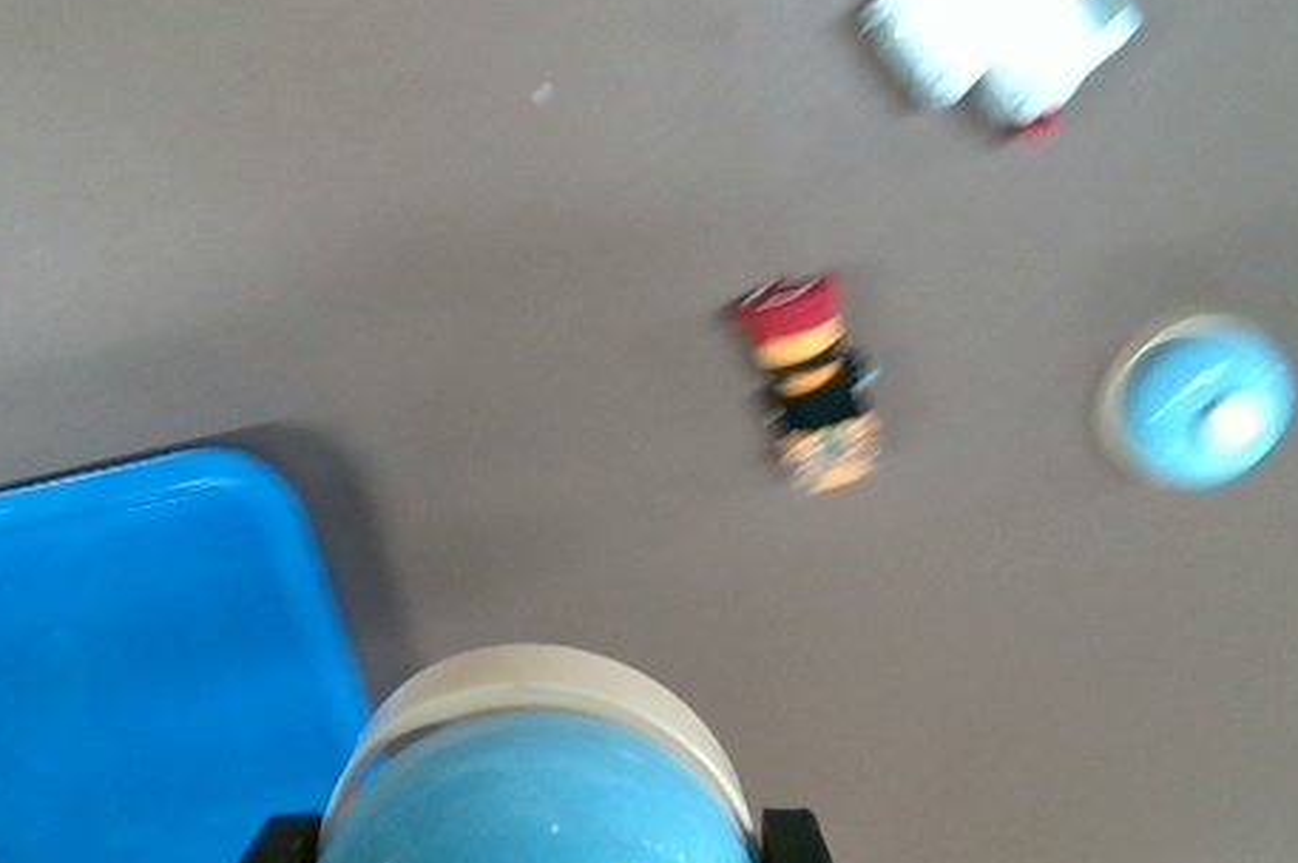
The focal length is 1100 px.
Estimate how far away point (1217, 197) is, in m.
0.413
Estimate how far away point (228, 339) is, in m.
0.439
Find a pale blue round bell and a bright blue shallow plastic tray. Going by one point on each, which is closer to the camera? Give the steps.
Pale blue round bell: pixel (1194, 410), depth ≈ 40.3 cm
Bright blue shallow plastic tray: pixel (41, 702), depth ≈ 48.5 cm
Depths: 40.3 < 48.5
Answer: pale blue round bell
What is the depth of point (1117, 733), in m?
0.476
